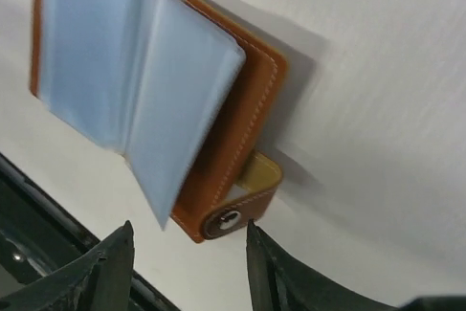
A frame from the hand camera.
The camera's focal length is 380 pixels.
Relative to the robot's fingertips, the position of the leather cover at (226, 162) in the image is higher.
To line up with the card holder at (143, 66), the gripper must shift left.
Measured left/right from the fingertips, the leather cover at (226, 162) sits 0.6 in to the right.
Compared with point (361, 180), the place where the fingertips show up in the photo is lower.
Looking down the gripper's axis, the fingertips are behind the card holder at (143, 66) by 3.2 in.
